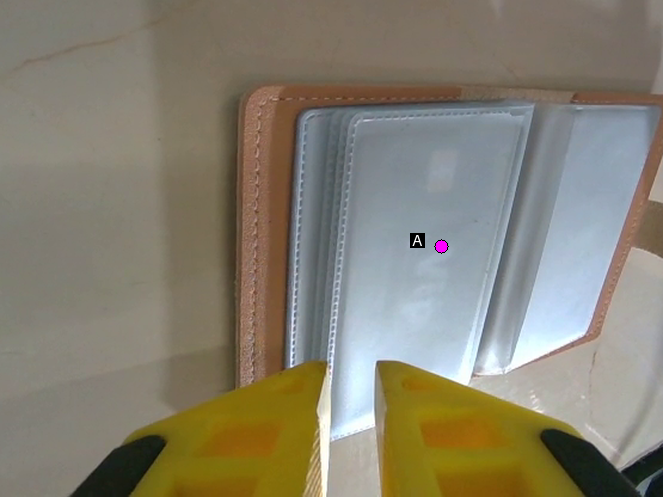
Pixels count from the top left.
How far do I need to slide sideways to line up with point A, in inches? right by 1 inch
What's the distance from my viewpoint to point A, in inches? 5 inches
